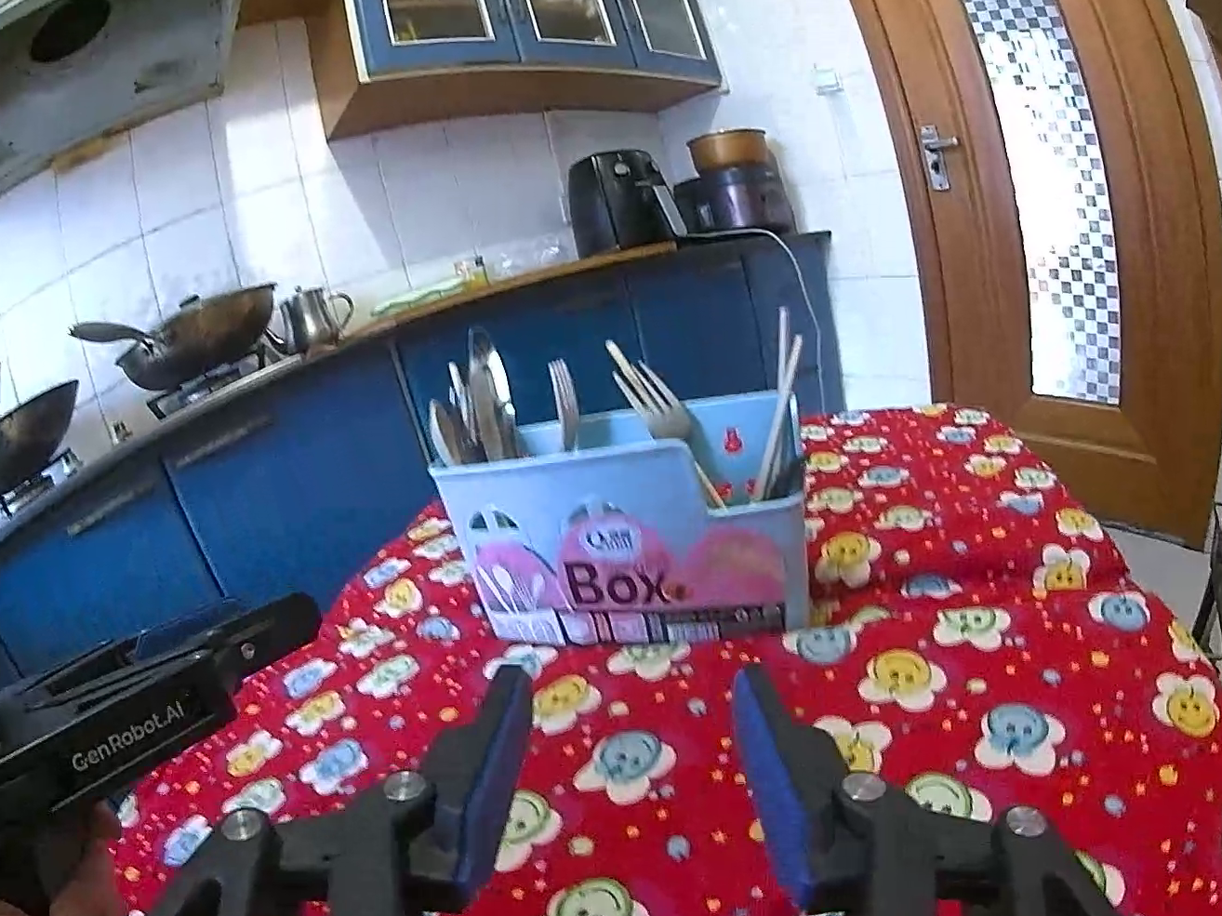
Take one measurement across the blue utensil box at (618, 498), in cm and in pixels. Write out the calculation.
Actual size ~ 12.8 cm
Edge pixels: (607, 413), (639, 643)
Size in pixels = sqrt((639 - 607)**2 + (643 - 413)**2) = 232 px
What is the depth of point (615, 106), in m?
1.40
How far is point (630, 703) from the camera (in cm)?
25.9
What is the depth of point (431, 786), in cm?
7.4
